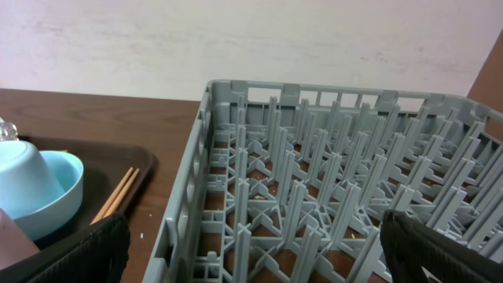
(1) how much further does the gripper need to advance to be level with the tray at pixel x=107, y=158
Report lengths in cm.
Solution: Counting only the direction the gripper points, the tray at pixel x=107, y=158 is ahead of the jaw tips by 27.1 centimetres.
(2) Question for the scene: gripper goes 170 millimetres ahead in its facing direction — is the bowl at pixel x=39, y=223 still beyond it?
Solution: No.
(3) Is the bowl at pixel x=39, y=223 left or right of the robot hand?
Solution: The bowl at pixel x=39, y=223 lies to the gripper's left.
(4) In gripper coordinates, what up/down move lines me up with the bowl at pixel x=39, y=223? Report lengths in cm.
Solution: The up/down move of the end effector in its own frame that lines it up with the bowl at pixel x=39, y=223 is 11.1 centimetres down.
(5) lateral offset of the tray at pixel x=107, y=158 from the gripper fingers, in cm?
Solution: To line the gripper up with the tray at pixel x=107, y=158, it needs to move 22.0 centimetres to the left.
